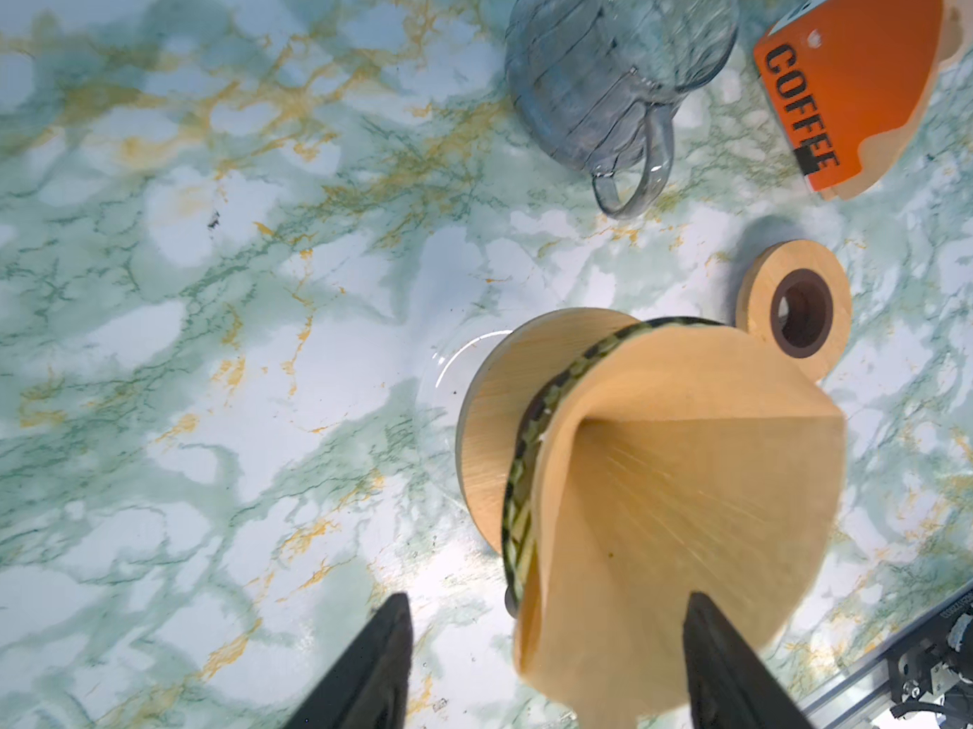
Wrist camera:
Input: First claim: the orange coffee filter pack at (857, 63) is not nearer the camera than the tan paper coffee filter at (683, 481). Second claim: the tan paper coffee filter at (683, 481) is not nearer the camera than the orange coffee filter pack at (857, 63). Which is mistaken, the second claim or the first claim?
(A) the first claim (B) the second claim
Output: (B) the second claim
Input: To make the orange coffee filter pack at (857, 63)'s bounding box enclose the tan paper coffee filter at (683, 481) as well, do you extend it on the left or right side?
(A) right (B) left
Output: (B) left
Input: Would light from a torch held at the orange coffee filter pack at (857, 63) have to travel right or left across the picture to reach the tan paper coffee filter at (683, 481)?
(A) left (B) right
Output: (A) left
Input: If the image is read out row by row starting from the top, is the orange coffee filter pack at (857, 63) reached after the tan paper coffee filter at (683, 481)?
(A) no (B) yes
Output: (A) no
